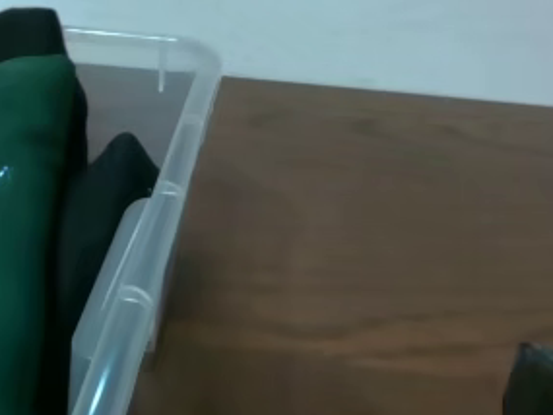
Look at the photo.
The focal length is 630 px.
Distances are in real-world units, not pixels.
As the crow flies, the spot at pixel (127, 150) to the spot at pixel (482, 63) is 0.443 m.
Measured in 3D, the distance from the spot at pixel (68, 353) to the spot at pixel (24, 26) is 0.172 m.
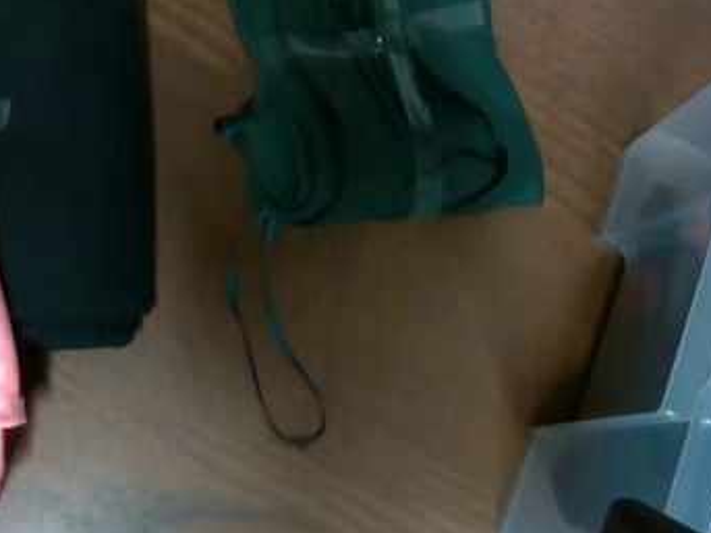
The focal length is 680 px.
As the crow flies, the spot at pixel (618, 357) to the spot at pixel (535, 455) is 0.060 m.
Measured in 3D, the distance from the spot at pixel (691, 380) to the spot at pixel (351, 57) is 0.183 m.
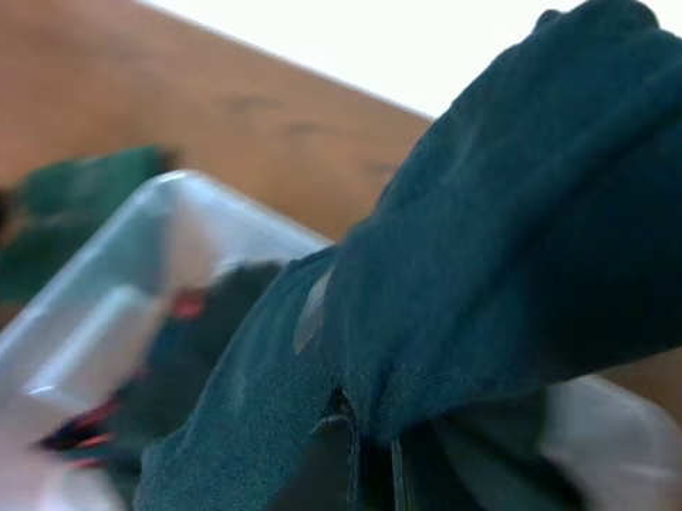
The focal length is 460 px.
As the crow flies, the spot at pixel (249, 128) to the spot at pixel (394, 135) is 0.170 m.
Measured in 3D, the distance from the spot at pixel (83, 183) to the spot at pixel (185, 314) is 0.205 m.
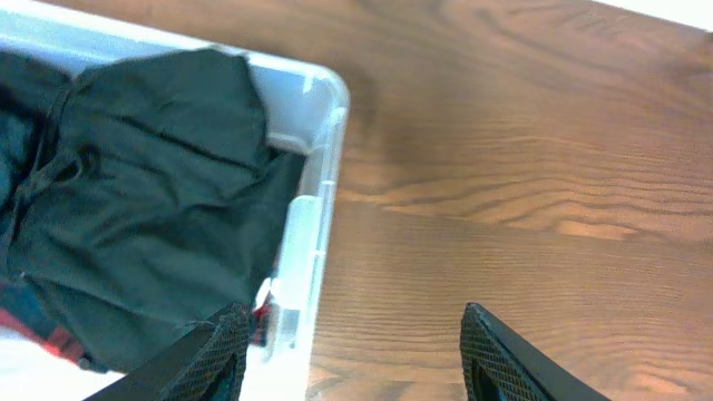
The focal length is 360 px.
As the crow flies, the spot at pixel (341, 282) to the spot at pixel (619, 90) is 0.473 m.
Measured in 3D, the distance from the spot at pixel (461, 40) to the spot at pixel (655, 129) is 0.309 m.
